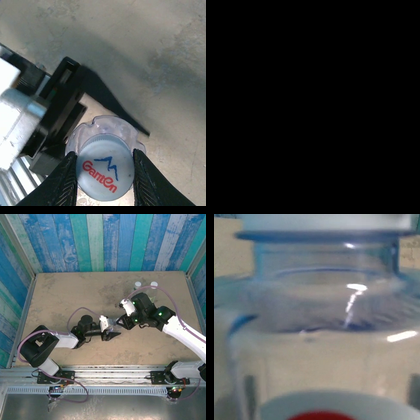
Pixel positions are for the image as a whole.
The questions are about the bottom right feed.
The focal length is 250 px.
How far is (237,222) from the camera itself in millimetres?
614

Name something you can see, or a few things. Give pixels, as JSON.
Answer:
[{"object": "clear bottle", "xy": [336, 341]}]

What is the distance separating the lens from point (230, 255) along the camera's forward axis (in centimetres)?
47.4

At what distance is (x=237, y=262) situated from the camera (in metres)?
0.45

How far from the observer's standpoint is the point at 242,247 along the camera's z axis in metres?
0.50
